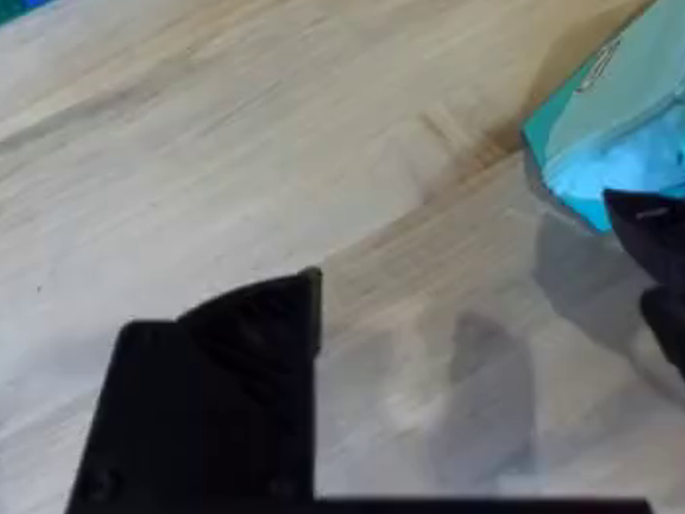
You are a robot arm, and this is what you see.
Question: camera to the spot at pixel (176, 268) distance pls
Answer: Roughly 36.8 cm from the viewpoint.

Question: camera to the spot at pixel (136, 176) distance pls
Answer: Roughly 37.4 cm from the viewpoint.

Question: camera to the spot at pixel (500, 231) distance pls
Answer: Roughly 39.5 cm from the viewpoint.

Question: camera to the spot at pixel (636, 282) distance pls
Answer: Roughly 40.0 cm from the viewpoint.

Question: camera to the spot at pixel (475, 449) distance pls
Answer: Roughly 37.2 cm from the viewpoint.

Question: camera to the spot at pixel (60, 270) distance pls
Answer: Roughly 36.0 cm from the viewpoint.

